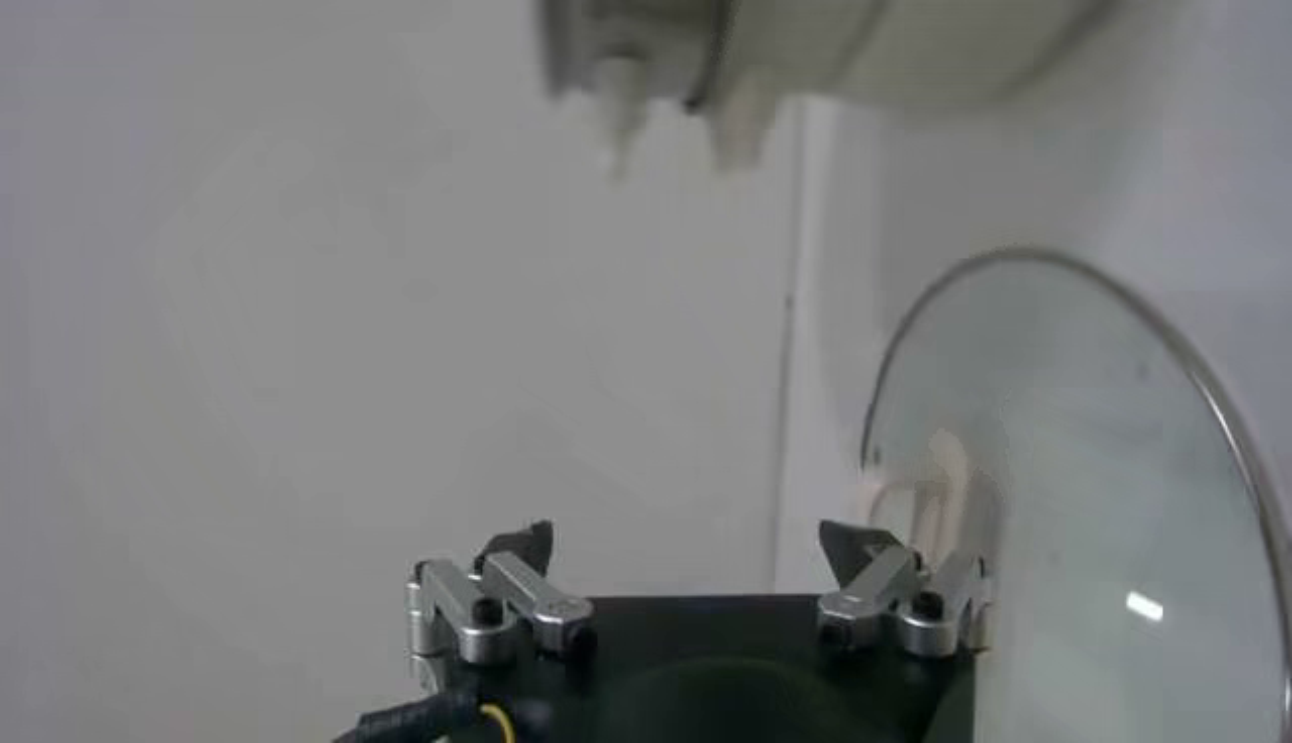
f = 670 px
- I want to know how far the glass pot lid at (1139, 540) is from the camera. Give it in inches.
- 9.2 in
